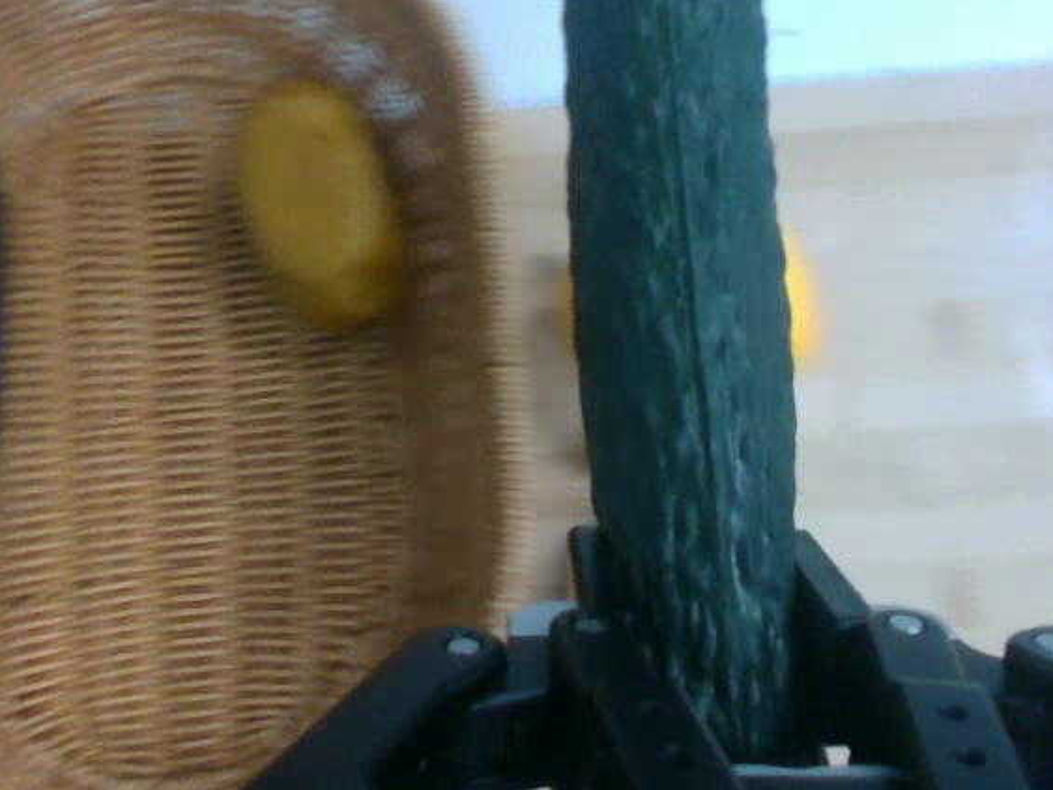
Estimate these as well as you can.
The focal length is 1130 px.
Quick question, how long is the potato at x=318, y=203, in metres? -> 0.089
Give the depth of the cucumber at x=679, y=332 relative to the camera. Measure in metres. -> 0.150
the potato at x=318, y=203 how wide
Measure in metres. -> 0.049
how far the cucumber at x=679, y=332 from the basket at x=154, y=500
Measure in metres. -> 0.310
